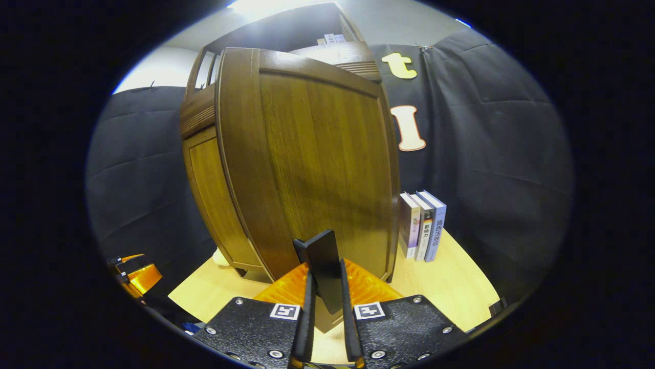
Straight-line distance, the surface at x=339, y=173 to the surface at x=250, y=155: 0.086 meters.
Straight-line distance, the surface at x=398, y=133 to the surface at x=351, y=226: 0.710 meters.
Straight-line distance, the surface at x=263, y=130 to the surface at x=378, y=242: 0.226 meters.
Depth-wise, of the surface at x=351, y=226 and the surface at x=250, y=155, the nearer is the surface at x=250, y=155.
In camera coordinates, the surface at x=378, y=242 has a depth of 0.231 meters.
